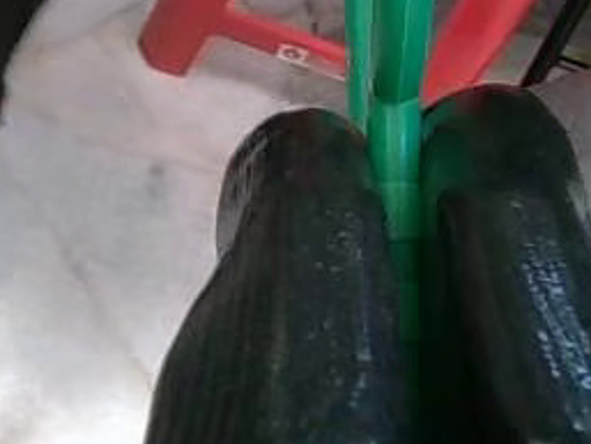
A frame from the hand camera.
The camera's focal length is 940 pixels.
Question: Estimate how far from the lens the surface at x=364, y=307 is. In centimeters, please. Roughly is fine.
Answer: 7

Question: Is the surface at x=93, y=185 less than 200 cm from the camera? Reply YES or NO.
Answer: YES.

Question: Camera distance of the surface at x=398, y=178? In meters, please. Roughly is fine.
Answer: 0.08

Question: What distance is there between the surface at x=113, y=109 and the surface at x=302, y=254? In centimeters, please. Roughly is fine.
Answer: 91

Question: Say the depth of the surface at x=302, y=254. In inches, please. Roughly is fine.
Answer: 3

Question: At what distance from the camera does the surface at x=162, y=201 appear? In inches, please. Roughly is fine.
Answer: 37

